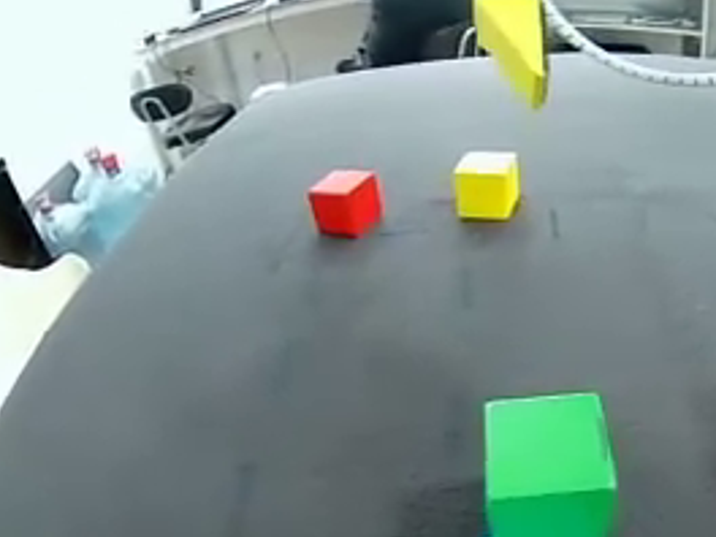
Question: Is the camera closer to the spot at pixel (410, 259) than to the spot at pixel (532, 413)?
Answer: No

Question: What's the distance from my viewpoint to the spot at pixel (166, 101) in m?
Answer: Approximately 2.093 m

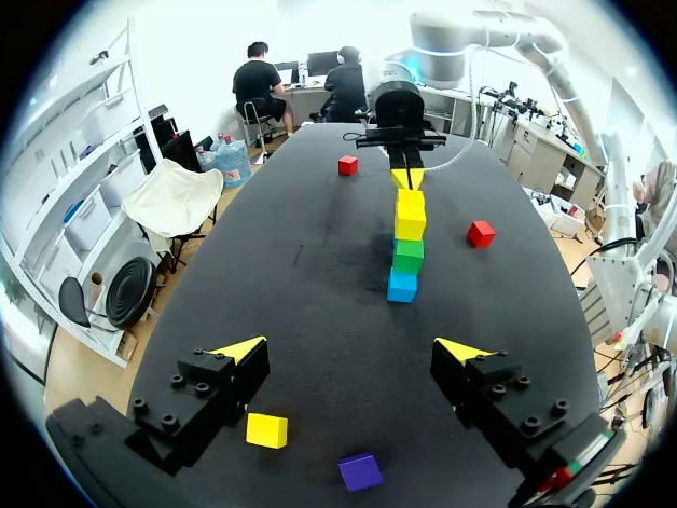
Question: Is the camera closer to the spot at pixel (505, 148) than to the loose yellow cube at (265, 429)?
Answer: No

Question: What's the distance from my viewpoint to the spot at pixel (399, 273) in m?
Answer: Approximately 0.252 m

